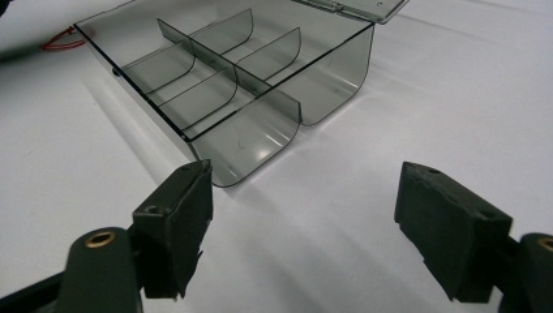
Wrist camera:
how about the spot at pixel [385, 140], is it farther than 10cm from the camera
yes
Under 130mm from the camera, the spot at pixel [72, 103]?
no
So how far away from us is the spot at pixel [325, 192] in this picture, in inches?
Approximately 5.7in.
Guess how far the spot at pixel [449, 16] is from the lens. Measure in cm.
The spot at pixel [449, 16] sits about 23.4cm away.
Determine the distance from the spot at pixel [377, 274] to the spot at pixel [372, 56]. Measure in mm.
Close to 160mm.
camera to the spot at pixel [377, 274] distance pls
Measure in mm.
It's about 116mm away.
